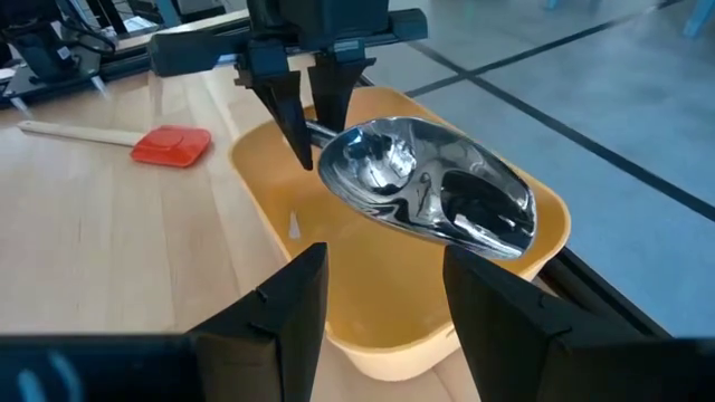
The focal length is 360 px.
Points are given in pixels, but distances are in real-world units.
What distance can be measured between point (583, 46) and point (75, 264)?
279.6 centimetres

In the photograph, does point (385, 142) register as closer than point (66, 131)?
Yes

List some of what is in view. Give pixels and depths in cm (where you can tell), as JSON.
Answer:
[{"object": "mirror-bright silver scoop", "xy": [430, 195]}, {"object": "orange container", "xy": [279, 191], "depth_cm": 31.7}]

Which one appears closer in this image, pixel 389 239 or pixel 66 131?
pixel 389 239

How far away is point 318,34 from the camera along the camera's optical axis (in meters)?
0.184

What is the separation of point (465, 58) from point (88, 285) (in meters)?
2.458

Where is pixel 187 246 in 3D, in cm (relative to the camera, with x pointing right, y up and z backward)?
(-14.3, -3.9, -30.6)

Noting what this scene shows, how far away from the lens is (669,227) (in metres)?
1.261

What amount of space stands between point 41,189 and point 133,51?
0.325 meters

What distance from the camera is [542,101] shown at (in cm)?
189.1

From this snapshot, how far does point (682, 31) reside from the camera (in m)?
2.272

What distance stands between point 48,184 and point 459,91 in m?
1.998

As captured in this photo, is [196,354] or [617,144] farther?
[617,144]

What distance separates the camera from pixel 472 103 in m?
1.945

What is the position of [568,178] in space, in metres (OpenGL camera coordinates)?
(0.874, 0.091, -1.477)

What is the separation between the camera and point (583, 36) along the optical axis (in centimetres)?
237.9

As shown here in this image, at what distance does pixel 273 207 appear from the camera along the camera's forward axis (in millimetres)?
307

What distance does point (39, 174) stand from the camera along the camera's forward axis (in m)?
0.403
